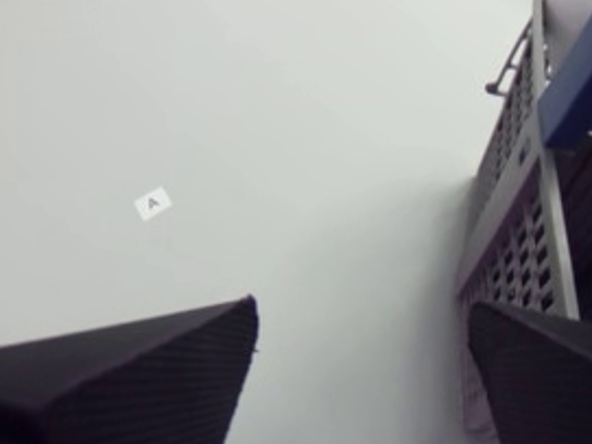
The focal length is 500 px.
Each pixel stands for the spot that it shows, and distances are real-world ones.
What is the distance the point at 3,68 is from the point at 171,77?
154 millimetres

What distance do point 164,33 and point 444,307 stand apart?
265 millimetres

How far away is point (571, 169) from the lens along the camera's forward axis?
151 mm

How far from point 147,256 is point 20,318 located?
3.12 inches

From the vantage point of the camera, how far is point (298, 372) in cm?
21.4

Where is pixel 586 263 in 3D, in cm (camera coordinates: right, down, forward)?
(12.6, 2.0, 19.0)

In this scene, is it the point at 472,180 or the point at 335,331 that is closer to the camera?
the point at 335,331

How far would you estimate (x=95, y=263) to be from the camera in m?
0.245

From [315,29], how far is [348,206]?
5.79 inches

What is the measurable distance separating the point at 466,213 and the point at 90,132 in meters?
0.229

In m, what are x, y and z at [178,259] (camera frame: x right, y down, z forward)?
(-0.059, 0.019, 0.244)

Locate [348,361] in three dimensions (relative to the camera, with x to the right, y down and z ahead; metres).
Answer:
(0.022, 0.063, 0.215)

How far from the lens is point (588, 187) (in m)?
0.155

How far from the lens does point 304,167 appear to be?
269 millimetres

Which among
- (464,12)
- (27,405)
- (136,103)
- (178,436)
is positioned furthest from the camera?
(464,12)

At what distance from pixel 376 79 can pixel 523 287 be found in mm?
193

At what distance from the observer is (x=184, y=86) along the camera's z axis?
0.999 feet

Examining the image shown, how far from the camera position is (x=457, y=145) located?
273 mm

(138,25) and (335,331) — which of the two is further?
(138,25)

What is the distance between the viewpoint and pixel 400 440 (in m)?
0.196

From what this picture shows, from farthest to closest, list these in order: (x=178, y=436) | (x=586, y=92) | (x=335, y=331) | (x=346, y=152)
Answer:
(x=346, y=152)
(x=335, y=331)
(x=586, y=92)
(x=178, y=436)

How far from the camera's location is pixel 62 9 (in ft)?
1.185

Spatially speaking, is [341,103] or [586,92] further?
[341,103]
